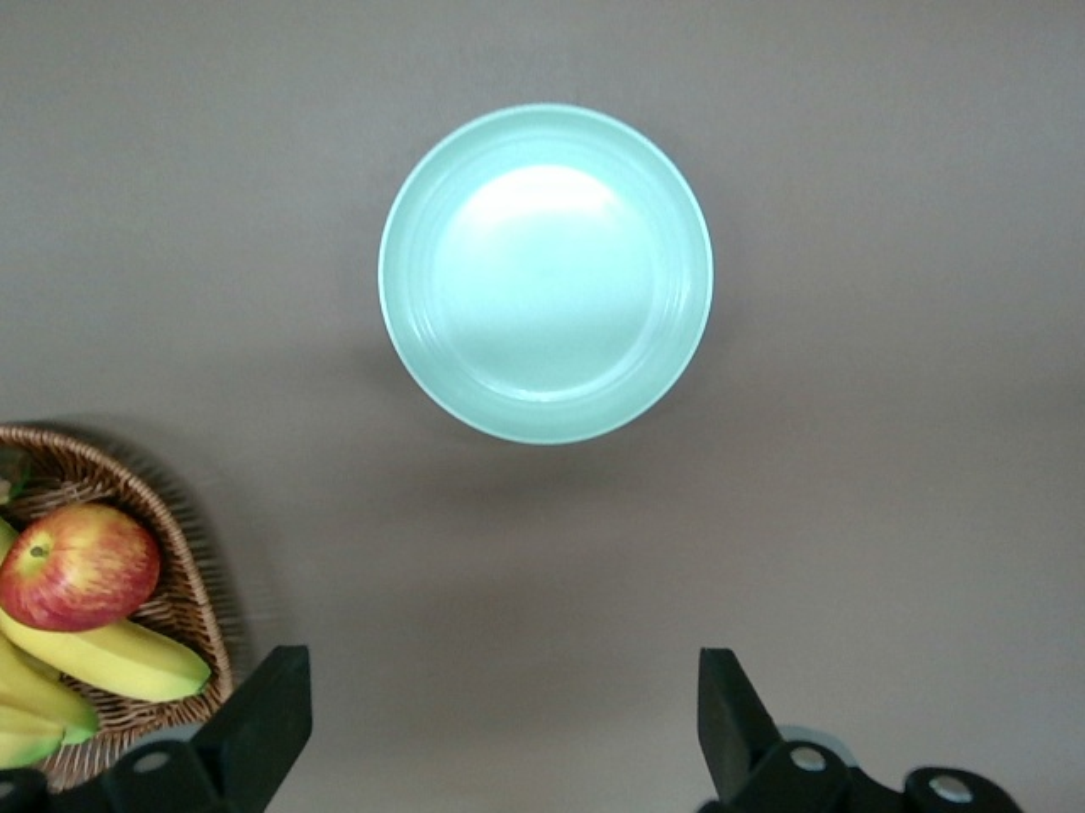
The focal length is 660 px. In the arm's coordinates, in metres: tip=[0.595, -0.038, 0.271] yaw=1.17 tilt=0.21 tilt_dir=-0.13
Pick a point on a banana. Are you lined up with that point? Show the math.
Banana: at (31, 737)
Spot straight below the gripper: (507, 393)
Offset right in the image ≈ -0.284 m
Offset up in the image ≈ -0.179 m
Image right, in the arm's axes = (cos(yaw), sin(yaw)) = (cos(1.17), sin(1.17)) = (0.390, 0.921)
Image up, in the arm's axes = (-sin(yaw), cos(yaw)) = (-0.921, 0.390)
Move = offset right · image right + offset up · image up = -0.284 · (0.390, 0.921) + (-0.179) · (-0.921, 0.390) = (0.054, -0.331) m
New position = tip + move = (0.595, -0.038) + (0.054, -0.331) = (0.649, -0.369) m
Length of the move = √(0.054² + (-0.331)²) = 0.335 m
Lined up (within 0.02 m)? 0.335 ≥ 0.02, so no
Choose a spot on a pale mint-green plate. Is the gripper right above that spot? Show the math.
Pale mint-green plate: at (548, 249)
Spot straight below the gripper: (507, 393)
Offset right in the image ≈ 0.028 m
Offset up in the image ≈ 0.088 m
Image right, in the arm's axes = (cos(yaw), sin(yaw)) = (cos(1.17), sin(1.17)) = (0.390, 0.921)
Image up, in the arm's axes = (-sin(yaw), cos(yaw)) = (-0.921, 0.390)
Move = offset right · image right + offset up · image up = 0.028 · (0.390, 0.921) + 0.088 · (-0.921, 0.390) = (-0.070, 0.060) m
New position = tip + move = (0.595, -0.038) + (-0.070, 0.060) = (0.525, 0.022) m
Length of the move = √((-0.070)² + 0.060²) = 0.092 m
Lined up (within 0.02 m)? 0.092 ≥ 0.02, so no
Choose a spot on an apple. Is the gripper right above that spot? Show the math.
Apple: at (80, 568)
Spot straight below the gripper: (507, 393)
Offset right in the image ≈ -0.242 m
Offset up in the image ≈ -0.078 m
Image right, in the arm's axes = (cos(yaw), sin(yaw)) = (cos(1.17), sin(1.17)) = (0.390, 0.921)
Image up, in the arm's axes = (-sin(yaw), cos(yaw)) = (-0.921, 0.390)
Move = offset right · image right + offset up · image up = -0.242 · (0.390, 0.921) + (-0.078) · (-0.921, 0.390) = (-0.023, -0.253) m
New position = tip + move = (0.595, -0.038) + (-0.023, -0.253) = (0.572, -0.291) m
Length of the move = √((-0.023)² + (-0.253)²) = 0.254 m
Lined up (within 0.02 m)? 0.254 ≥ 0.02, so no
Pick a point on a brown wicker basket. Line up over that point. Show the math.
Brown wicker basket: at (73, 470)
Spot straight below the gripper: (507, 393)
Offset right in the image ≈ -0.273 m
Offset up in the image ≈ -0.040 m
Image right, in the arm's axes = (cos(yaw), sin(yaw)) = (cos(1.17), sin(1.17)) = (0.390, 0.921)
Image up, in the arm's axes = (-sin(yaw), cos(yaw)) = (-0.921, 0.390)
Move = offset right · image right + offset up · image up = -0.273 · (0.390, 0.921) + (-0.040) · (-0.921, 0.390) = (-0.070, -0.267) m
New position = tip + move = (0.595, -0.038) + (-0.070, -0.267) = (0.525, -0.305) m
Length of the move = √((-0.070)² + (-0.267)²) = 0.276 m
Already lined up (within 0.02 m)? 0.276 ≥ 0.02, so no
